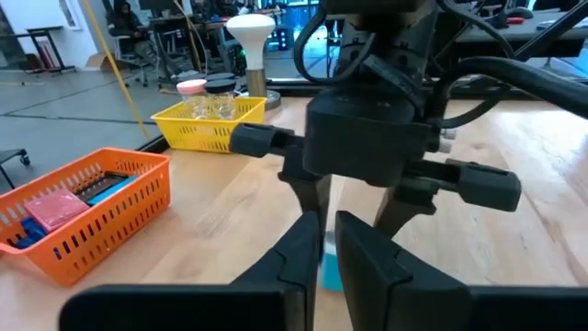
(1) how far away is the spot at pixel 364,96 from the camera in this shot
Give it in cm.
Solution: 14.6cm.
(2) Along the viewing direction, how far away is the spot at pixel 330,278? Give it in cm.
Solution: 22.0cm.
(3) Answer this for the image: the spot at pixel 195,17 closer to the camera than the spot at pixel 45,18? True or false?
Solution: True.
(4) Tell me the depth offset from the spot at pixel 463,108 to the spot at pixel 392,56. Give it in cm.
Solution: -38.2cm.
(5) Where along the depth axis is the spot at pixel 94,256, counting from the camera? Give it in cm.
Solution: 26.3cm.
